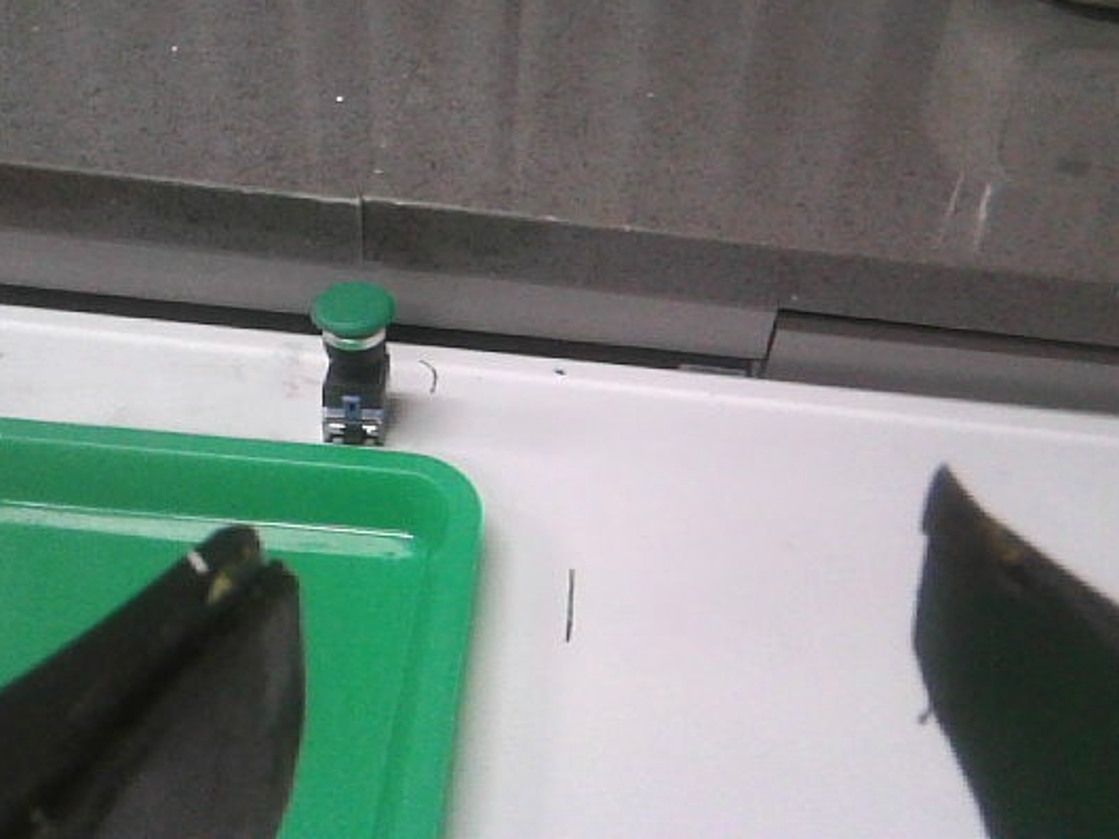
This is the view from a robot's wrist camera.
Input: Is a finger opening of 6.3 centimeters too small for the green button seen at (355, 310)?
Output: Nope.
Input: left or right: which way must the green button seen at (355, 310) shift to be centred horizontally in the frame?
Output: right
